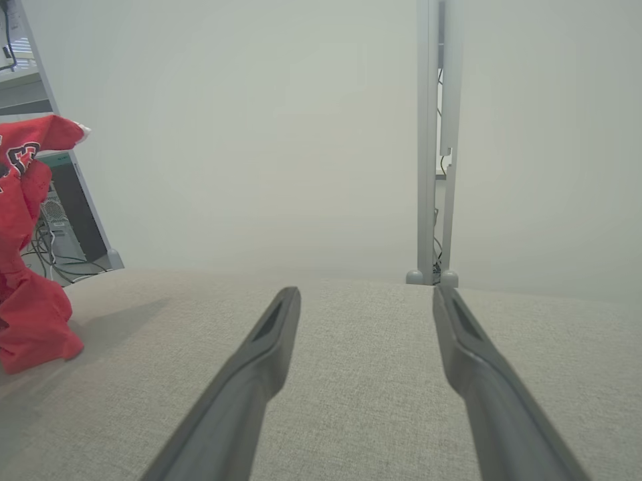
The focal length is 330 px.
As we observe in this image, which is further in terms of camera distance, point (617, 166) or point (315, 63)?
point (315, 63)

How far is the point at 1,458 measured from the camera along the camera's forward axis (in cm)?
23.9

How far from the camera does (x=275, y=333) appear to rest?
3.35 inches

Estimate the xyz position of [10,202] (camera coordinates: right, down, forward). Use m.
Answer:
(-0.259, -0.031, 0.302)

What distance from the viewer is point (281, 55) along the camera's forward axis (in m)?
0.68

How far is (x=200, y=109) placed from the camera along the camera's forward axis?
801 mm

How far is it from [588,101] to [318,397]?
610mm

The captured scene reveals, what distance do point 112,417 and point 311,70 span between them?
0.63 metres

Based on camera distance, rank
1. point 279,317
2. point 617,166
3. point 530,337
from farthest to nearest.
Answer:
point 617,166 > point 530,337 > point 279,317

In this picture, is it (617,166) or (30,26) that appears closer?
(617,166)

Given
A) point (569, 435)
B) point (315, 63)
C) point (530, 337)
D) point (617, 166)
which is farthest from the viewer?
point (315, 63)

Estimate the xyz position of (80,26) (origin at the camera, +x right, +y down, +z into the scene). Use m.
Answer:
(-0.558, -0.498, 0.852)

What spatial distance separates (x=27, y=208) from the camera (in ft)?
1.03

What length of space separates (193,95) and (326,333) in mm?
687

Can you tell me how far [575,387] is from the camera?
0.715 ft

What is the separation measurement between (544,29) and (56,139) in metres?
0.66

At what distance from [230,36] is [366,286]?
1.941 ft

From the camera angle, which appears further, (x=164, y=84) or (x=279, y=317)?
(x=164, y=84)

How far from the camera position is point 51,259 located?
5.576 feet

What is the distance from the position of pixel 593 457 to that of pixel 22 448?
389 mm

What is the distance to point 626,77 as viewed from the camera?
46.4 centimetres

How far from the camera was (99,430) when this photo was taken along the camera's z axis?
0.25 m

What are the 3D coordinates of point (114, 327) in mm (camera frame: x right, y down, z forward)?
(-231, 98, 390)
